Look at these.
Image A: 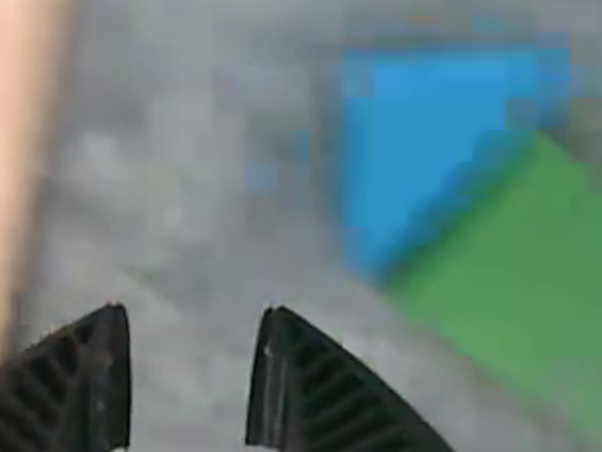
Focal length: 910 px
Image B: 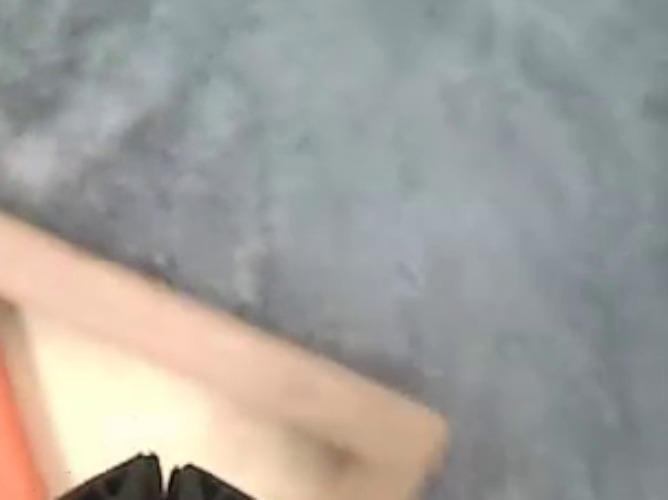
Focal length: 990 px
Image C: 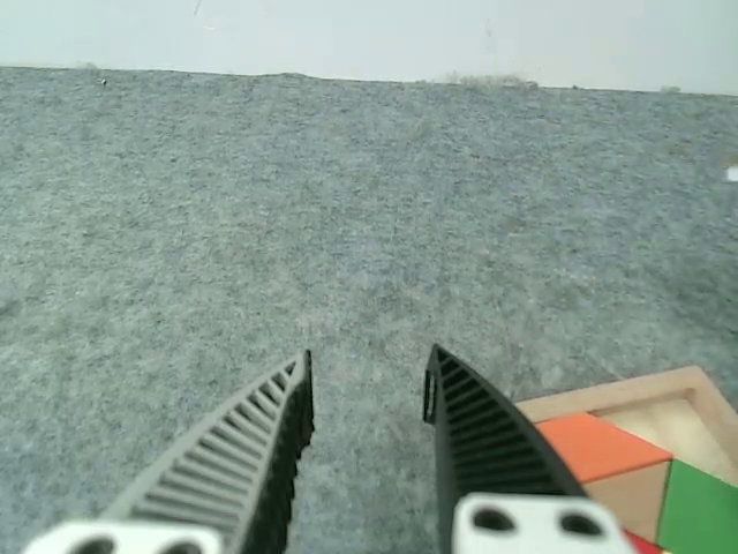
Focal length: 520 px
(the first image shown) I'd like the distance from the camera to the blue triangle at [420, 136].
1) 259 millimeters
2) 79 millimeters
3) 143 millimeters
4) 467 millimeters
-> 3) 143 millimeters
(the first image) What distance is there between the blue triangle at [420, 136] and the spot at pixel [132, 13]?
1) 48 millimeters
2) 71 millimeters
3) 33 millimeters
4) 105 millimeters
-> 1) 48 millimeters
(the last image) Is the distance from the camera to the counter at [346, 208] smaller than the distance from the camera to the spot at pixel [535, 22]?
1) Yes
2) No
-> 1) Yes
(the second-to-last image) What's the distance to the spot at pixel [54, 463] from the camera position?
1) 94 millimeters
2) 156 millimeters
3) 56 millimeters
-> 2) 156 millimeters
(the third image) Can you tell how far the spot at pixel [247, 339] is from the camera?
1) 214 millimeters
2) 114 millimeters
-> 1) 214 millimeters
